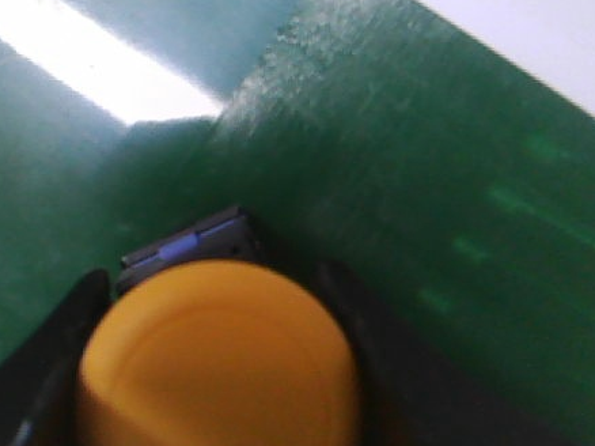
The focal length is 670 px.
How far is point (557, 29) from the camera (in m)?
0.236
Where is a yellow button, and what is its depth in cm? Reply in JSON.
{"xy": [219, 373], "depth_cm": 8.2}
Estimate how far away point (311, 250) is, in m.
0.160
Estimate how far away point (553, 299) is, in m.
0.160
